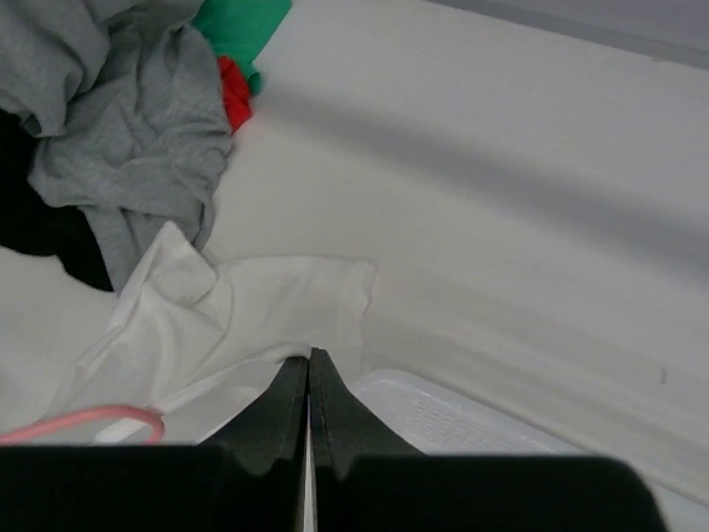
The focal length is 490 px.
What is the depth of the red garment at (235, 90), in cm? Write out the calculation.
True size ≈ 7.2 cm
Opposite edges: (231, 59), (240, 125)
Size in the image = √((240 − 231)² + (125 − 59)²) = 67 px
Depth = focal length × true size ÷ size in the image = 490 × 7.2 ÷ 67 = 52.7 cm
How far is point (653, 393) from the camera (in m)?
0.401
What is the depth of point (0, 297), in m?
0.576
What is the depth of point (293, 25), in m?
0.583
